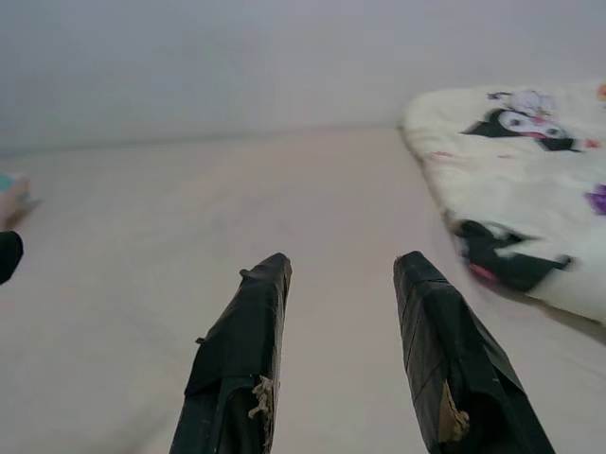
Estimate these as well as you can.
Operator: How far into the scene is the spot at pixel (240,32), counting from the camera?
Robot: 848 mm.
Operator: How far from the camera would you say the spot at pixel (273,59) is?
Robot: 873 mm.
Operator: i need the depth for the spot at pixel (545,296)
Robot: 452 mm.
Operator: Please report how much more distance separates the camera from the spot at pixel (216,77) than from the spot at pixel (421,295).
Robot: 822 mm.
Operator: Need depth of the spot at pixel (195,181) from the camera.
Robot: 842 mm.
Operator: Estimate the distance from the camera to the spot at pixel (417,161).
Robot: 787 mm.
